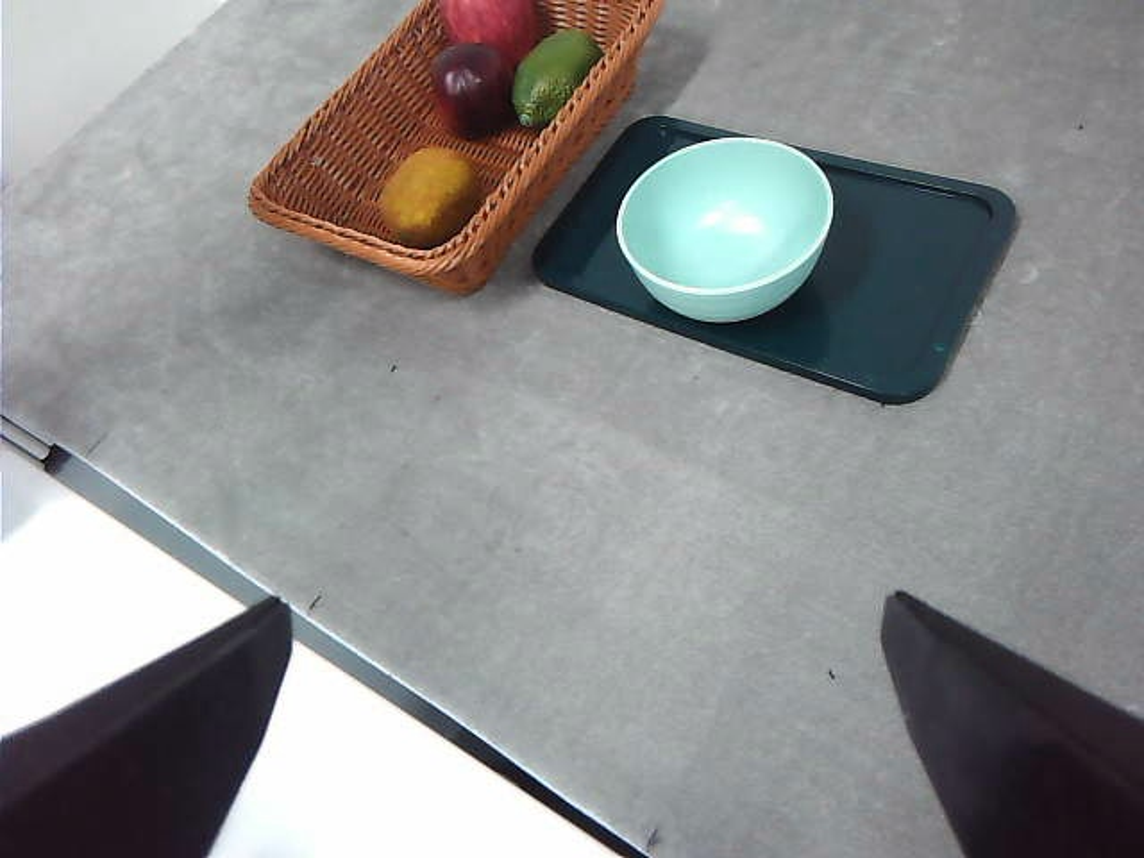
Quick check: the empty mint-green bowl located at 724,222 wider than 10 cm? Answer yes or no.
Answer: Yes
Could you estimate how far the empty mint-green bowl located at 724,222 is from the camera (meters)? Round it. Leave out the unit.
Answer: 0.51
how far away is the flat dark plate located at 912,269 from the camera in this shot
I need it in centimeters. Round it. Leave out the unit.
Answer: 47
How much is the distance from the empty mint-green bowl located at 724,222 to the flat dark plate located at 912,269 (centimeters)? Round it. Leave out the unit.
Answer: 11
